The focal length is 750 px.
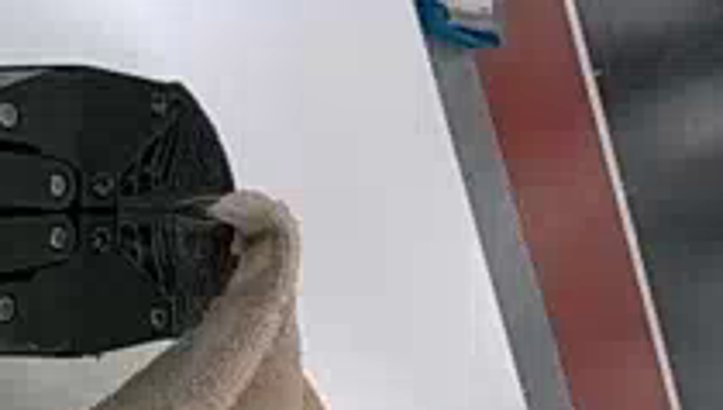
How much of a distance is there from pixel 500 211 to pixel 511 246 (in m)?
0.107

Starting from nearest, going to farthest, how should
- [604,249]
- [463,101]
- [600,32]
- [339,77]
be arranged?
1. [339,77]
2. [463,101]
3. [604,249]
4. [600,32]

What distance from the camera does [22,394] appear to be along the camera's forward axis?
0.286 meters

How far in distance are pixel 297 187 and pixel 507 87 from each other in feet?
6.706

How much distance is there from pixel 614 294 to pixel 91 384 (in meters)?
2.665

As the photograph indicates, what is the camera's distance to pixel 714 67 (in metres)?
4.726

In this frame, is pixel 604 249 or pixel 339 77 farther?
pixel 604 249

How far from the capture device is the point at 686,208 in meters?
3.641

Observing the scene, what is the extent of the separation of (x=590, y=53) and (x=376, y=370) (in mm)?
2829

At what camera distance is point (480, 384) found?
50.5cm

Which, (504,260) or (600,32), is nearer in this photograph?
(504,260)

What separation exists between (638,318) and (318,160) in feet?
8.981

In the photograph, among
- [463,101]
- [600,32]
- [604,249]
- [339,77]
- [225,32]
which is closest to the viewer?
[225,32]

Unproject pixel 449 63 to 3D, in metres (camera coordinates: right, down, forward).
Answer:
(0.253, -0.401, 2.108)

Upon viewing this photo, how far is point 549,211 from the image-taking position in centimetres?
242.7

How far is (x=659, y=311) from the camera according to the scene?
120.88 inches

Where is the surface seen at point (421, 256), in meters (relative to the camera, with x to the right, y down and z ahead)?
(0.040, 0.033, 0.481)

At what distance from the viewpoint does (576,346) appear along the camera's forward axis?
7.855 ft

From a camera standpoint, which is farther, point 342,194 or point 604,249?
point 604,249

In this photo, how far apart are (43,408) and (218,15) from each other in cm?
20.2

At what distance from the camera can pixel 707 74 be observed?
4.529 meters

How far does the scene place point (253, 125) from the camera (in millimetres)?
395

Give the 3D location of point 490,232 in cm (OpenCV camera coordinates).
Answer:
(37.3, 7.9, 211.1)
